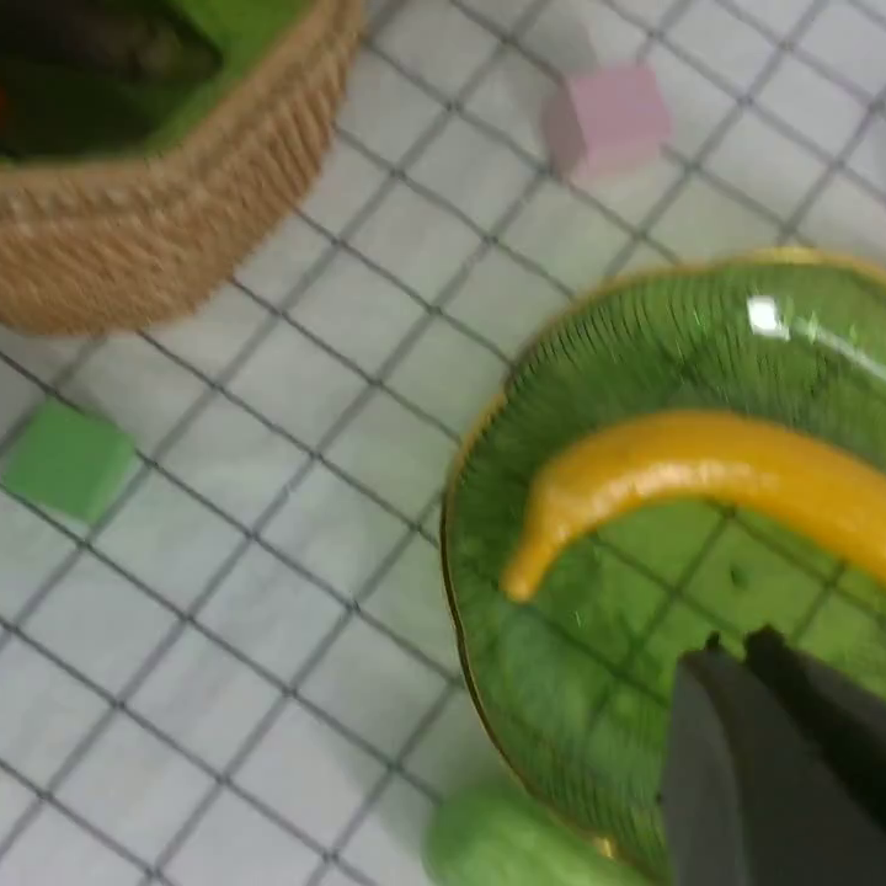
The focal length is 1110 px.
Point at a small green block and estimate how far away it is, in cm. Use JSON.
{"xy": [70, 457], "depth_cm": 38.7}
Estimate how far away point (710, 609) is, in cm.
42.3
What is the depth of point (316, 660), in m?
0.410
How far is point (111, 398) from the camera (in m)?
0.426
